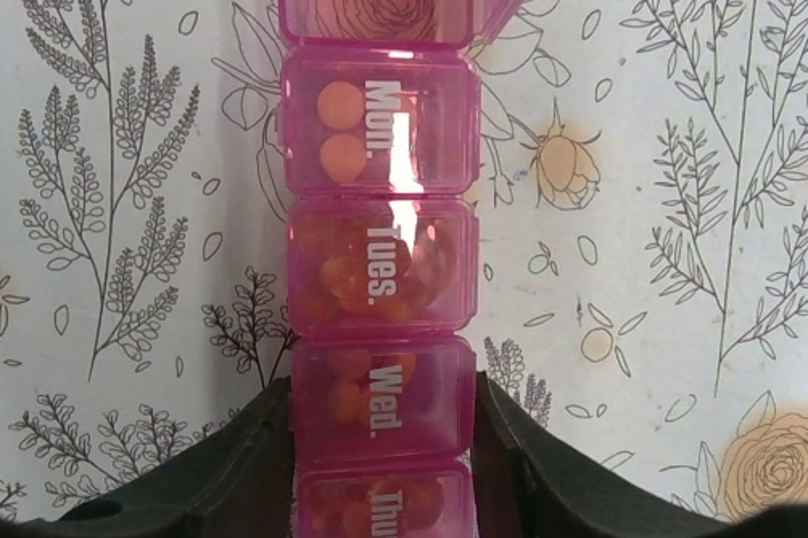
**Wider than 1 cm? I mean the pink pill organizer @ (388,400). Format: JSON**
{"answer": true}

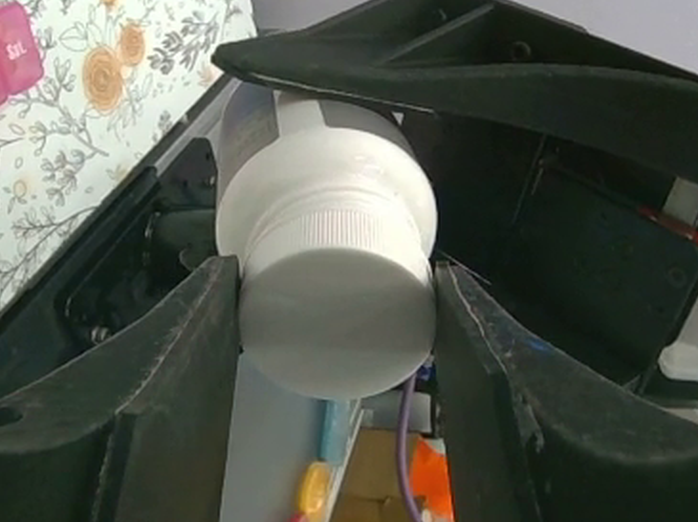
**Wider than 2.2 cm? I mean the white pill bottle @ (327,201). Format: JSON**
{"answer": true}

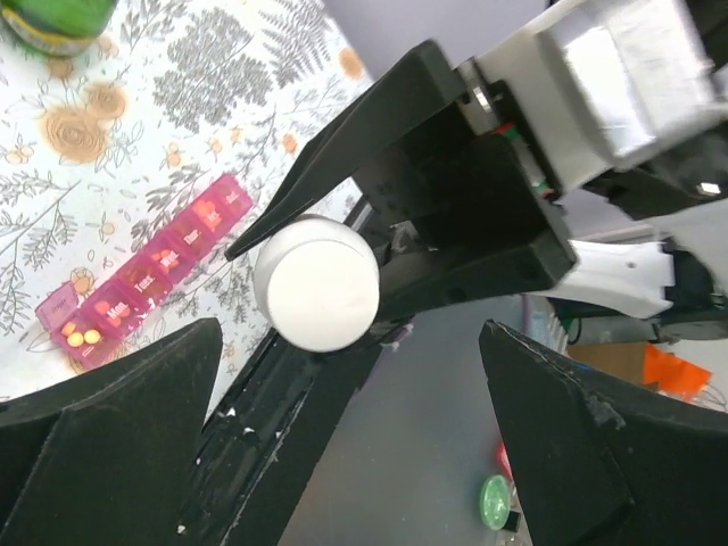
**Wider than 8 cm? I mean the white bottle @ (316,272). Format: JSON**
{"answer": false}

